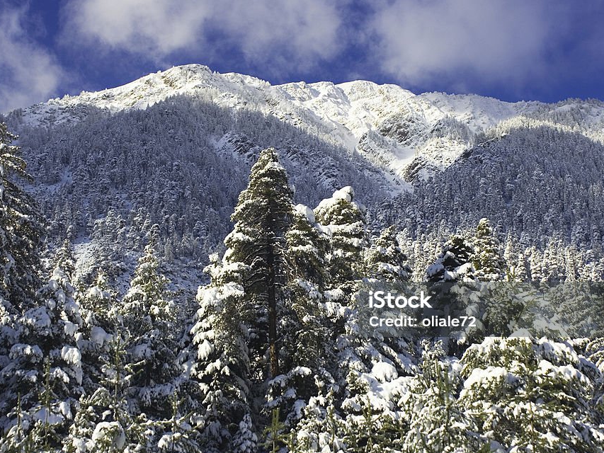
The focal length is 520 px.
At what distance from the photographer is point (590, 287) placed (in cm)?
2772

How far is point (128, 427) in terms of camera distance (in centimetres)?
950

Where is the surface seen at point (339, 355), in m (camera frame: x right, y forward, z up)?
(1.15, 15.83, -3.96)

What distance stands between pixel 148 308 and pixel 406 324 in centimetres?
928

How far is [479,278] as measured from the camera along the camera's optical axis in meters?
27.3

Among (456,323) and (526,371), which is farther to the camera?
(456,323)

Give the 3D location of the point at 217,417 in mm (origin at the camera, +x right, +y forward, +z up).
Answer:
(-2341, 14132, -5256)

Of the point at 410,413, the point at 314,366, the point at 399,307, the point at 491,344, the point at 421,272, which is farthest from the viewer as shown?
the point at 421,272

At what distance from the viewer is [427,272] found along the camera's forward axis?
27.2 m

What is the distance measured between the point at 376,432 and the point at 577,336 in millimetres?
17427

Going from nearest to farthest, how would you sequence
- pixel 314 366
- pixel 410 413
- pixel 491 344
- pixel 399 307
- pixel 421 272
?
pixel 410 413
pixel 491 344
pixel 314 366
pixel 399 307
pixel 421 272

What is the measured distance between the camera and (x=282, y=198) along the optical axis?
53.1 ft

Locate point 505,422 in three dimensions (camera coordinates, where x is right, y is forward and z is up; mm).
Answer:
(2913, 7482, -2821)

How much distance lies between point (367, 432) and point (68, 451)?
5.08m

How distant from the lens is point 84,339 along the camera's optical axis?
14155mm

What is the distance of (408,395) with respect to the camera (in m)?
7.61

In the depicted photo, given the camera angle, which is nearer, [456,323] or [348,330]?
[348,330]

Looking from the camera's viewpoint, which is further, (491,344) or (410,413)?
(491,344)

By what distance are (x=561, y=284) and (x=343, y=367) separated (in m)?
23.4

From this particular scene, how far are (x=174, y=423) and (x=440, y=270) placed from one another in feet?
60.8

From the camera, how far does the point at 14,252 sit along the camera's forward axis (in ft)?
53.2

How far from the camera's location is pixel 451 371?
8.41 m

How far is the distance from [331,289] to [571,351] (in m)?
9.86
